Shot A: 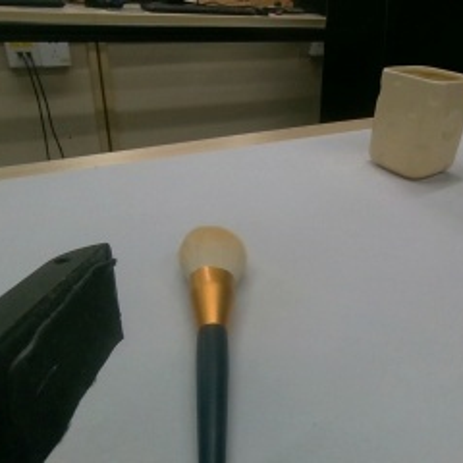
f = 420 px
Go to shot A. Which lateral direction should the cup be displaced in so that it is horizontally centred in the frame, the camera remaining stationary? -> left
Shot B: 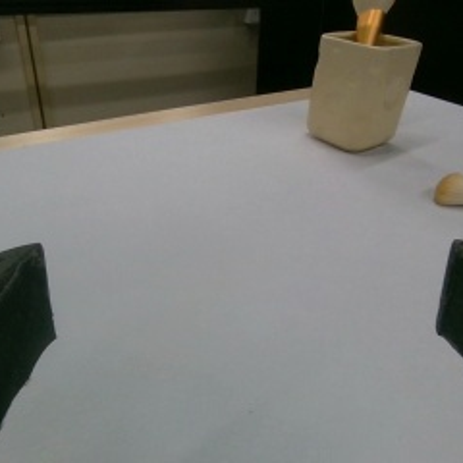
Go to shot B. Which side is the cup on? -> right
